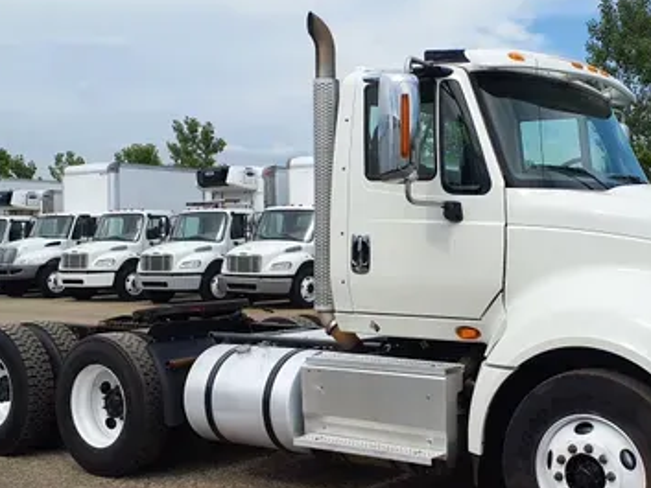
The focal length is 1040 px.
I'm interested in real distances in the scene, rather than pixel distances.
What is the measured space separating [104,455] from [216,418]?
97 centimetres

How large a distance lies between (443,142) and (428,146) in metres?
0.08

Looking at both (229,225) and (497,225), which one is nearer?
(497,225)

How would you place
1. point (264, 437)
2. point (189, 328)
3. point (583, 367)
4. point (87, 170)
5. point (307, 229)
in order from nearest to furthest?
point (583, 367) < point (264, 437) < point (189, 328) < point (307, 229) < point (87, 170)

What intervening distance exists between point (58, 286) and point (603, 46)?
26223mm

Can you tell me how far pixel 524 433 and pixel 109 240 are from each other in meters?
22.2

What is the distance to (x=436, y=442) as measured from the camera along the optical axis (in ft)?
18.0

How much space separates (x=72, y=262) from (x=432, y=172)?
2140 cm

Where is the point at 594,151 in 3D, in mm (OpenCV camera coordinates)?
(1548, -533, 5900)

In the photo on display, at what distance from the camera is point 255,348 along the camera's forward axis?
22.5ft

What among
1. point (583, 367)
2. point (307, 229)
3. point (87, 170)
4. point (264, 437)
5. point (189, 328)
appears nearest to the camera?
point (583, 367)

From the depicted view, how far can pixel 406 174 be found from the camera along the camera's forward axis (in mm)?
5574

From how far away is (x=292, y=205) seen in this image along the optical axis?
77.4 feet

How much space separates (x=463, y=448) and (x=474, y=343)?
23.0 inches

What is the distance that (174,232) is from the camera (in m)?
25.1

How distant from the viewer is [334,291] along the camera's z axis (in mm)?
6234

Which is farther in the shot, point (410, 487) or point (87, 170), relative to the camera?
point (87, 170)

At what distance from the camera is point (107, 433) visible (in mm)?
7289

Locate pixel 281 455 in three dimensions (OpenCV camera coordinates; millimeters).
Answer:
(-325, 1574, 7758)

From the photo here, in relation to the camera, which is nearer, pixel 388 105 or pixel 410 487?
pixel 388 105

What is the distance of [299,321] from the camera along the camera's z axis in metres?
8.31

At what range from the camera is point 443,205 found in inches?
223

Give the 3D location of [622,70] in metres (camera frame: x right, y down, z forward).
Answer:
(12.36, -7.24, 42.71)
